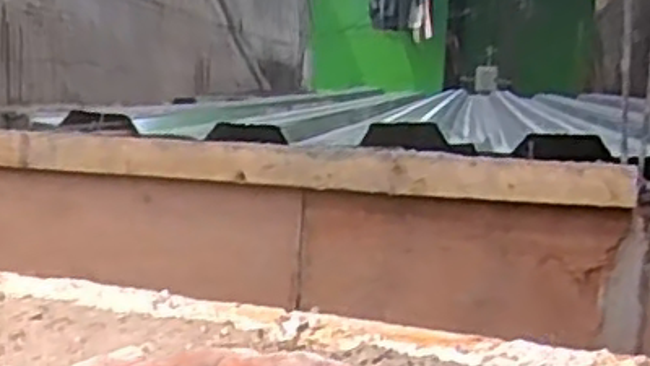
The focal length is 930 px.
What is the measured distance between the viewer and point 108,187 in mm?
1334

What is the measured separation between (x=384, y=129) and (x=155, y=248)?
0.811 meters

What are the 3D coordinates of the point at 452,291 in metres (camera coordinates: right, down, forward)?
(0.175, 0.151, 1.294)

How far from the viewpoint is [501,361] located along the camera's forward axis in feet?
1.237

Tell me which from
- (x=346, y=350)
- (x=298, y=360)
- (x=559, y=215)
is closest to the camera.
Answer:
(x=298, y=360)

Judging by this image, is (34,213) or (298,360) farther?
(34,213)

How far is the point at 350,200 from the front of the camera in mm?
1294

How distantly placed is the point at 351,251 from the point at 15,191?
506mm

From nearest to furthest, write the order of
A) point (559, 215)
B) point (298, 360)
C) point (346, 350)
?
1. point (298, 360)
2. point (346, 350)
3. point (559, 215)

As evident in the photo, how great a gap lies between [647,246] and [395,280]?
1.087 ft

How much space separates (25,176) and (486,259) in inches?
26.62

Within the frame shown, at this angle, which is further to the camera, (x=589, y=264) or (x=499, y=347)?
(x=589, y=264)

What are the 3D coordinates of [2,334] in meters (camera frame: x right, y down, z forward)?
(-0.126, 0.059, 0.350)

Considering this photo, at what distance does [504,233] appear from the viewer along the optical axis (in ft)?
4.125

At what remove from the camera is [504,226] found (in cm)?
125.5

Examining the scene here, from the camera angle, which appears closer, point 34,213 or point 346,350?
point 346,350

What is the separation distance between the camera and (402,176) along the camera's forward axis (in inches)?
49.64

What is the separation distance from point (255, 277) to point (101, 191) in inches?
10.20

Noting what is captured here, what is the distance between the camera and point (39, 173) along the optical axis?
1343 mm

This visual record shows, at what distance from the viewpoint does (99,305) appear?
399 mm

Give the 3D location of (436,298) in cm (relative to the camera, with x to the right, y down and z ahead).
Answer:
(15.4, 16.1, 130.0)

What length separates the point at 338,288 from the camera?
4.320 feet

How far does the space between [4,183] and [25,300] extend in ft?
3.328
